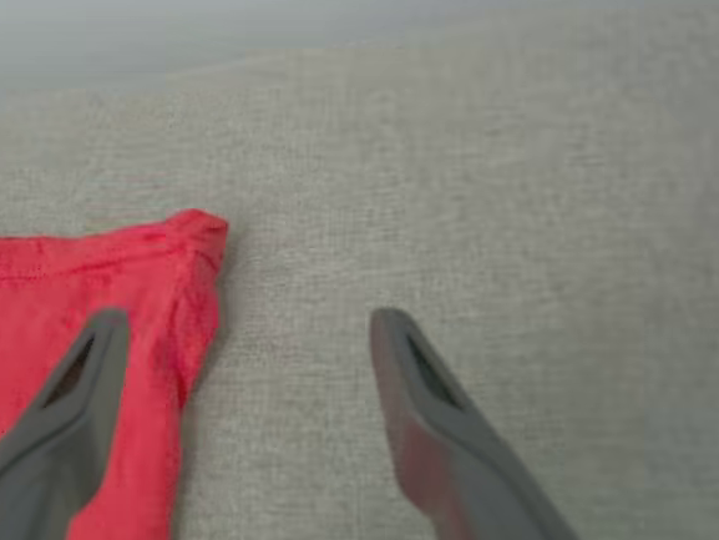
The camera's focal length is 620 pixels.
the point at <273, 186> camera distance: 238 mm.
the point at <614, 65> camera distance: 259 mm.
the point at <416, 467> camera distance: 88 mm.
the point at <284, 493> camera distance: 179 mm.
the point at <664, 65> camera distance: 257 mm.
